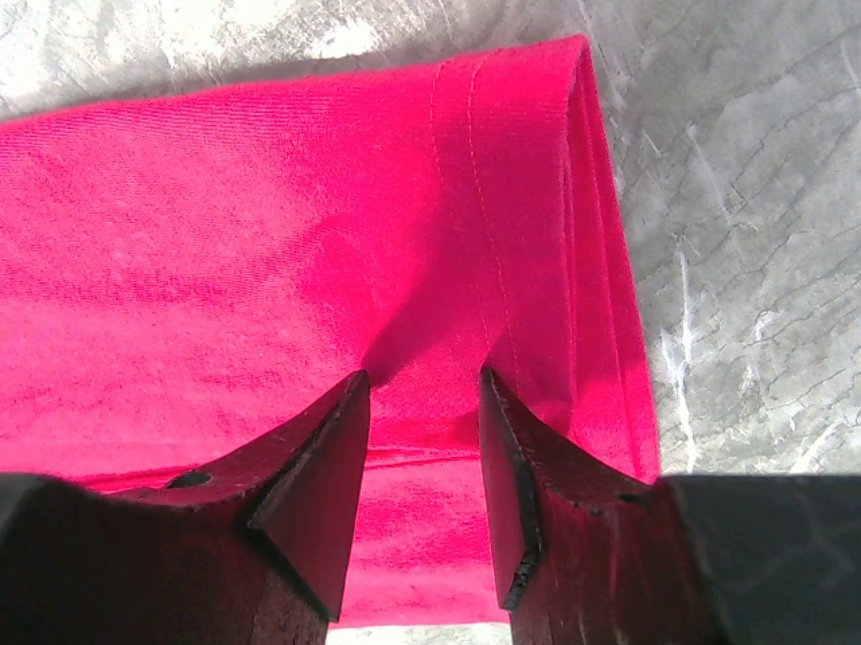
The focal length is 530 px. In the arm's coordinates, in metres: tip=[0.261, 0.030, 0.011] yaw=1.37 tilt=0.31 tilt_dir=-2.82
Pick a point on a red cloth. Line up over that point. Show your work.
Red cloth: pixel (219, 249)
Going straight down, the gripper lands at: (423, 383)
Offset right in the image ≈ -0.051 m
Offset up in the image ≈ 0.040 m
Image right, in the arm's axes = (cos(yaw), sin(yaw)) = (cos(1.37), sin(1.37)) = (0.199, 0.980)
Image up, in the arm's axes = (-sin(yaw), cos(yaw)) = (-0.980, 0.199)
Move = offset right × image right + offset up × image up = -0.051 × (0.199, 0.980) + 0.040 × (-0.980, 0.199) = (-0.049, -0.042) m
New position = tip + move = (0.261, 0.030) + (-0.049, -0.042) = (0.212, -0.012) m
Distance to move = √((-0.049)² + (-0.042)²) = 0.065 m
Lined up to begin with (within 0.02 m)? 0.065 ≥ 0.02, so no
